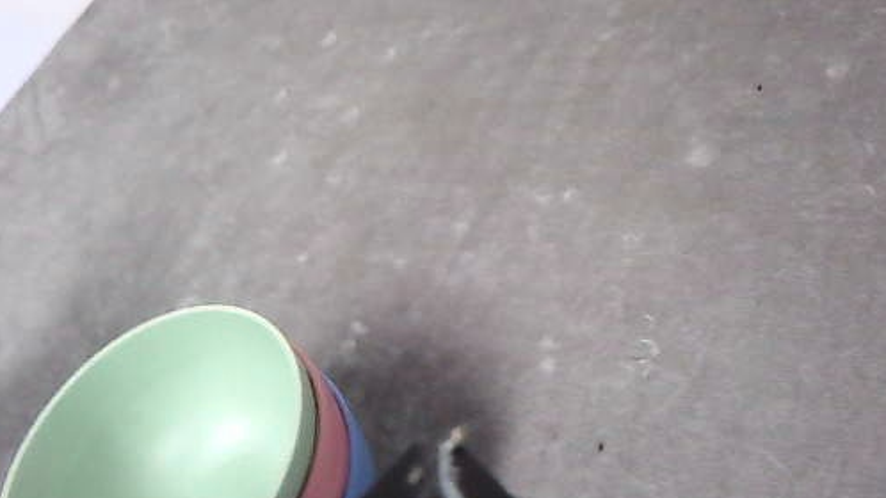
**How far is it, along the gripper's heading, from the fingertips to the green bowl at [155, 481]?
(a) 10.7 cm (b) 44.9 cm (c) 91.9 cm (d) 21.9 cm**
d

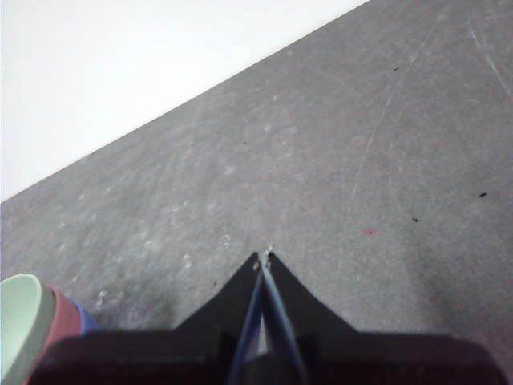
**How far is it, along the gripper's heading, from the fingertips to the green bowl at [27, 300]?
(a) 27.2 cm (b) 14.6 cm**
b

